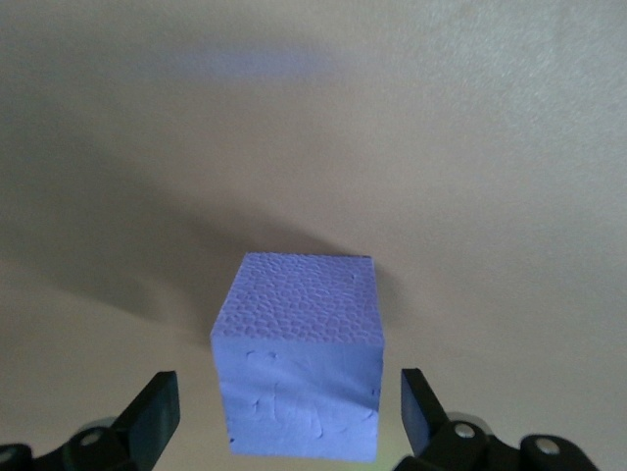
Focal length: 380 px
Q1. Report the depth value at the point at (290, 437). In millimeters, please.
A1. The point at (290, 437) lies at roughly 141 mm from the camera.

Q2. What's the camera depth reading for the purple matte cube at (299, 368) (millimeters)?
A2. Looking through the camera, the purple matte cube at (299, 368) is about 127 mm away.

Q3. The point at (42, 399) and the point at (566, 289): which of them is farther from the lens?
A3. From the camera's viewpoint, the farther of the point at (42, 399) and the point at (566, 289) is the point at (42, 399).

Q4. Calculate the distance from the point at (42, 399) to the purple matte cube at (299, 368). In millimeters, please.
A4. As the crow flies, the point at (42, 399) to the purple matte cube at (299, 368) is 196 mm.

Q5. Given the point at (84, 419) and the point at (604, 181), return the one farther from the camera.
A5. Comparing how far the point at (84, 419) and the point at (604, 181) are from the camera, the farther is the point at (84, 419).

Q6. What distance is the point at (339, 442) from the camera at (millimeters)?
A6. The estimated depth of the point at (339, 442) from the camera is 141 mm.

